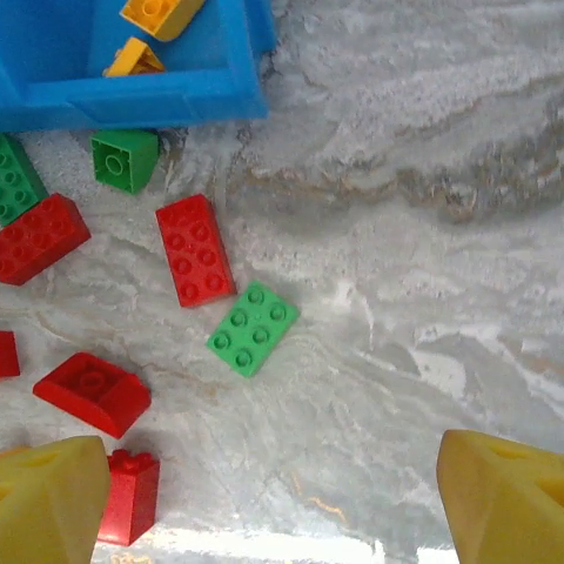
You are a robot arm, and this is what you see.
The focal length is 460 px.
Q: In gripper-forward terms, how far away is the long red brick at 194,249 from the tips, in inches?
A: ~7.4 in.
Q: distance camera the green brick at 253,328
Measure in inches.
A: ~10.3 in.
Q: Please report the left/right offset of the green brick at 253,328 from the gripper. Measure in inches.
A: Left: 0.4 in.
Q: What is the lateral distance, with direction, from the gripper tips to the long red brick at 194,249, in inches?
A: Left: 1.8 in.
